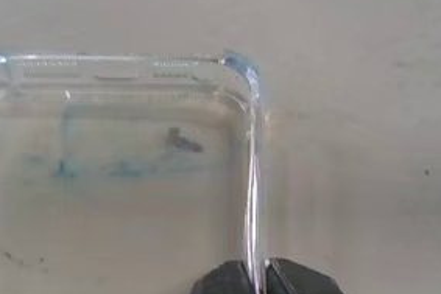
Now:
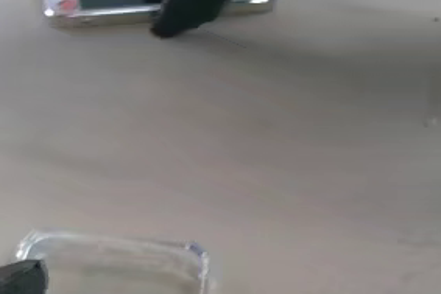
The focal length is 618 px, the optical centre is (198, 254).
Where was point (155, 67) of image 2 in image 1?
out of view
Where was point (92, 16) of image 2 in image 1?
out of view
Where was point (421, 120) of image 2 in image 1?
out of view
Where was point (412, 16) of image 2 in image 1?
out of view
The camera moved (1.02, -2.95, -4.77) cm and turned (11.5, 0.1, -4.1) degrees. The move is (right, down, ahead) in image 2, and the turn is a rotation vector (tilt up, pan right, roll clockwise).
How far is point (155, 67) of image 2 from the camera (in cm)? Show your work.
Same point in image 1: out of view, so can't triangulate
Estimated depth: about 27.2 cm
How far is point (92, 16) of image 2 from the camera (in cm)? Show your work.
Same point in image 1: out of view, so can't triangulate
Estimated depth: about 28.8 cm
